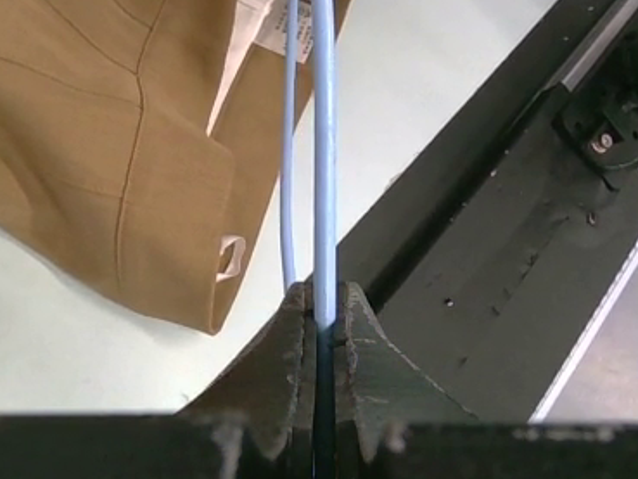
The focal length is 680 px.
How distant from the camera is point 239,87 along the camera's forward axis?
360 millimetres

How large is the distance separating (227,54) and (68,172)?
0.109 metres

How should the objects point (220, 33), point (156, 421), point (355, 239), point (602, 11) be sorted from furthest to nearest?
1. point (602, 11)
2. point (355, 239)
3. point (220, 33)
4. point (156, 421)

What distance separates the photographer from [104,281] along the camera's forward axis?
0.304 metres

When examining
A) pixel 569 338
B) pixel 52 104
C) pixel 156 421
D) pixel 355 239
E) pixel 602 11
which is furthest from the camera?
pixel 602 11

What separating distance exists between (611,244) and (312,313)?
0.397 metres

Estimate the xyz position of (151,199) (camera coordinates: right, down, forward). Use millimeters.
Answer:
(-70, -17, 284)

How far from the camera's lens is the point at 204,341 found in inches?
13.37

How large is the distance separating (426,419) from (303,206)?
30.0 centimetres

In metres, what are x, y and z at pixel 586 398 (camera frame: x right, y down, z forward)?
(0.173, 0.103, 0.435)

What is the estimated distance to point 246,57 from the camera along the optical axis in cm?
36.3

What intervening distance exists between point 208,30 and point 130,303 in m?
0.140

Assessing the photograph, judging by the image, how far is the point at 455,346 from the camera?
39.8cm

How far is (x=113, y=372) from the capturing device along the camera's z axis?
31.8cm

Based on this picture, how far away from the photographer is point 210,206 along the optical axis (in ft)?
0.950

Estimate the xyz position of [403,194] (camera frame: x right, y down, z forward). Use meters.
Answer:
(0.051, -0.027, 0.408)

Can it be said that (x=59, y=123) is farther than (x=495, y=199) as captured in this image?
No

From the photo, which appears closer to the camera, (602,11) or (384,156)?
(384,156)

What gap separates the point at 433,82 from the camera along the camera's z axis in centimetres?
42.7

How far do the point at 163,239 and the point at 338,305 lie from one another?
17.4 centimetres

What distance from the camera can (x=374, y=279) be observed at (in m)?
0.390

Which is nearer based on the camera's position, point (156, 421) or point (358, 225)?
point (156, 421)
